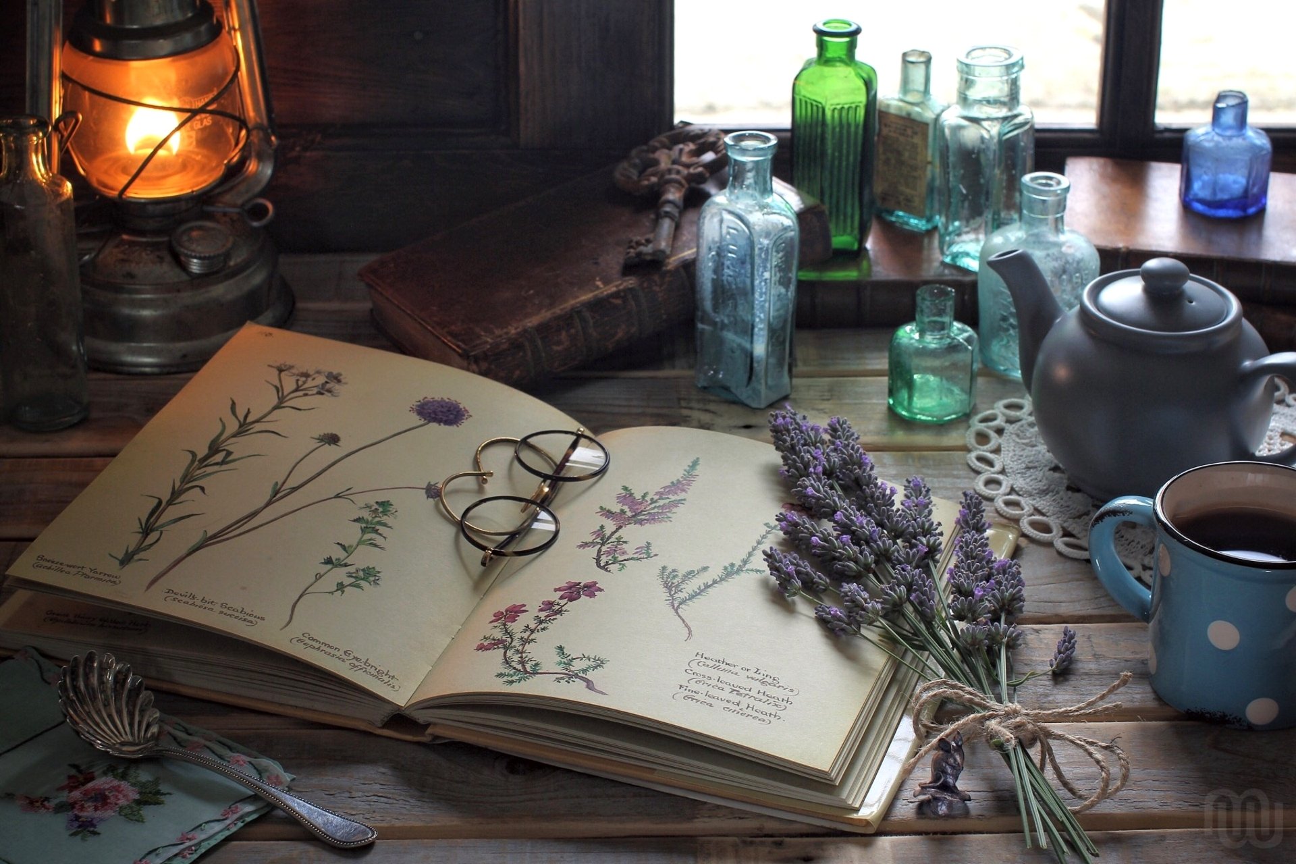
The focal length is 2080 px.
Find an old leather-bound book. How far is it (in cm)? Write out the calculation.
Pixel: (547, 280)
Opposite edges: (376, 315), (823, 225)
Size in pixels = sqrt((823 - 376)**2 + (315 - 225)**2) = 456 px
Physical size ~ 22.9 cm
Distance = focal length * physical size / size in pixels = 2080 * 22.9 / 456 = 104.5 cm
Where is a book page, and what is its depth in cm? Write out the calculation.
Pixel: (671, 610)
Opposite edges: (501, 579), (889, 661)
Size in pixels = sqrt((889 - 501)**2 + (661 - 579)**2) = 397 px
Physical size ~ 15.6 cm
Distance = focal length * physical size / size in pixels = 2080 * 15.6 / 397 = 81.7 cm
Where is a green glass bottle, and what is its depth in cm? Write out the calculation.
Pixel: (836, 132)
Opposite edges: (831, 18), (844, 252)
Size in pixels = sqrt((844 - 831)**2 + (252 - 18)**2) = 234 px
Physical size ~ 12.3 cm
Distance = focal length * physical size / size in pixels = 2080 * 12.3 / 234 = 109.3 cm
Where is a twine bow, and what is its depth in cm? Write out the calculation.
Pixel: (1022, 730)
Opposite edges: (911, 703), (1126, 758)
Size in pixels = sqrt((1126 - 911)**2 + (758 - 703)**2) = 222 px
Physical size ~ 8.3 cm
Distance = focal length * physical size / size in pixels = 2080 * 8.3 / 222 = 77.8 cm
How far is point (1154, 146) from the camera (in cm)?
119.1
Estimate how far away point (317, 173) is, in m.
1.17
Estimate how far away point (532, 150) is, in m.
1.17
